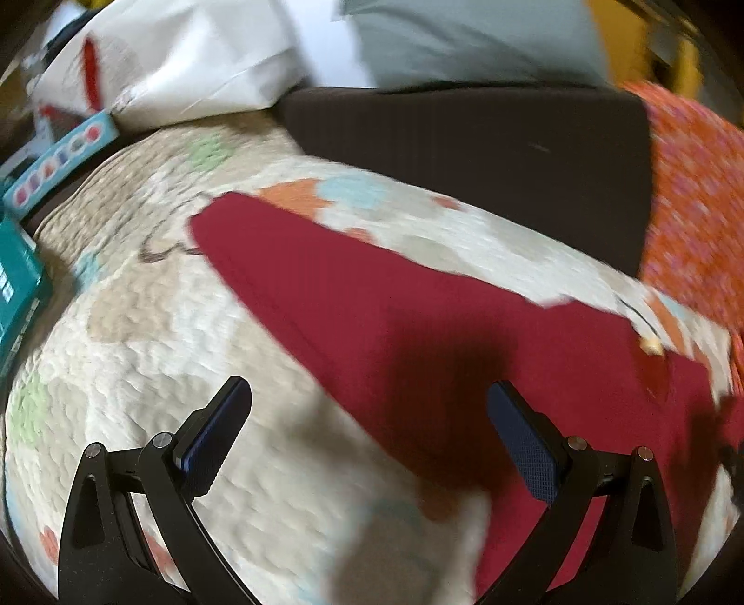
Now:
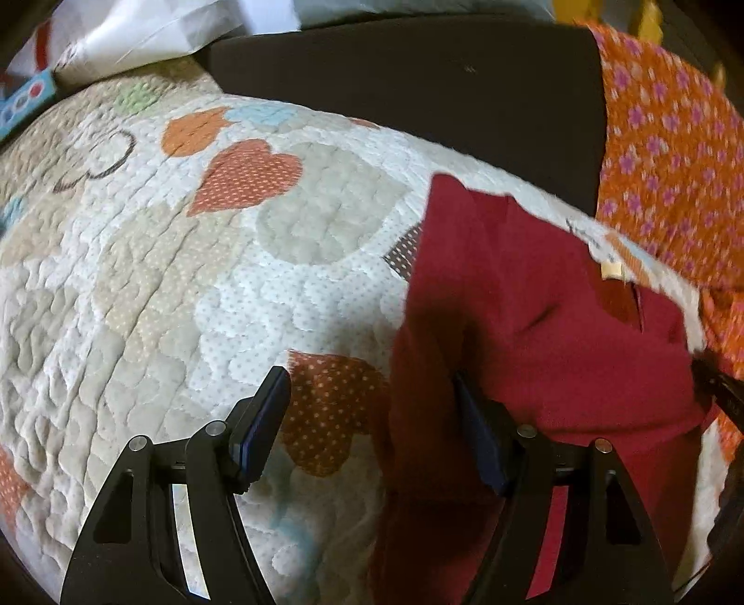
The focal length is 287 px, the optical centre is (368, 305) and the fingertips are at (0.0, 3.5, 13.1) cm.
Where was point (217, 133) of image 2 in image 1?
[316, 214]
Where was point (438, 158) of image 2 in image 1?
[515, 247]
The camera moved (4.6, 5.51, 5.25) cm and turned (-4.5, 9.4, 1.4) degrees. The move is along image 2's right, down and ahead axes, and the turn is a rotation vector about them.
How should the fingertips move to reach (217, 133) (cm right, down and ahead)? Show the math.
Match in image 1: (316, 214)
Lens distortion: too large to triangulate
Depth ≈ 21.7 cm
Right of the camera ≈ -15.0 cm
Down from the camera ≈ -17.1 cm
Offset = (right, down, depth) − fingertips = (-15.0, -17.1, 21.7) − (0.0, 3.5, 13.1) = (-15.0, -20.6, 8.6) cm
Would closing now pinch that exact spot? no
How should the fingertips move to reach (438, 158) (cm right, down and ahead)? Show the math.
Match in image 1: (515, 247)
Lens distortion: too large to triangulate
Depth ≈ 26.2 cm
Right of the camera ≈ 7.2 cm
Down from the camera ≈ -15.2 cm
Offset = (right, down, depth) − fingertips = (7.2, -15.2, 26.2) − (0.0, 3.5, 13.1) = (7.2, -18.7, 13.1) cm
Would closing now pinch that exact spot? no
